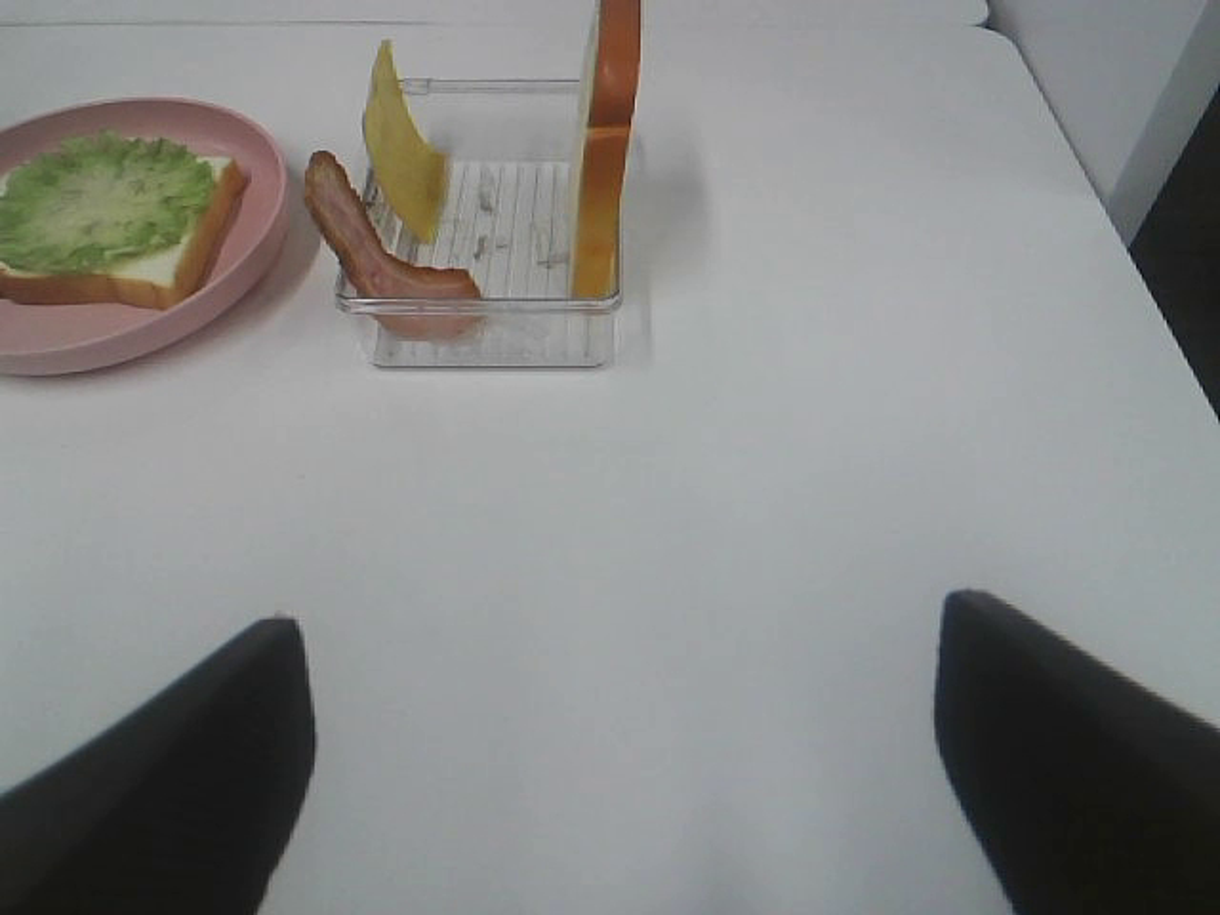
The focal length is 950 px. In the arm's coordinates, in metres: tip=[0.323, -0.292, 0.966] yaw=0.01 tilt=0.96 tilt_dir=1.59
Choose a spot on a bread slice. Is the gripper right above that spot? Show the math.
Bread slice: pixel (155, 281)
Going straight down, the gripper lands: below the picture
Offset right in the picture ≈ -0.223 m
Offset up in the picture ≈ 0.288 m
Picture right, in the arm's axes = (cos(yaw), sin(yaw)) = (cos(0.01), sin(0.01)) = (1.000, 0.010)
Picture up, in the arm's axes = (-sin(yaw), cos(yaw)) = (-0.010, 1.000)
Move = offset right × picture right + offset up × picture up = -0.223 × (1.000, 0.010) + 0.288 × (-0.010, 1.000) = (-0.226, 0.286) m
New position = tip + move = (0.323, -0.292) + (-0.226, 0.286) = (0.097, -0.006) m
Distance to move = √((-0.226)² + 0.286²) = 0.365 m
Lined up (within 0.02 m)? 0.365 ≥ 0.02, so no
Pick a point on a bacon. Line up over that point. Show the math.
Bacon: pixel (374, 271)
Going straight down, the gripper lands: below the picture
Offset right in the picture ≈ -0.107 m
Offset up in the picture ≈ 0.271 m
Picture right, in the arm's axes = (cos(yaw), sin(yaw)) = (cos(0.01), sin(0.01)) = (1.000, 0.010)
Picture up, in the arm's axes = (-sin(yaw), cos(yaw)) = (-0.010, 1.000)
Move = offset right × picture right + offset up × picture up = -0.107 × (1.000, 0.010) + 0.271 × (-0.010, 1.000) = (-0.110, 0.270) m
New position = tip + move = (0.323, -0.292) + (-0.110, 0.270) = (0.213, -0.022) m
Distance to move = √((-0.110)² + 0.270²) = 0.292 m
Already lined up (within 0.02 m)? 0.292 ≥ 0.02, so no
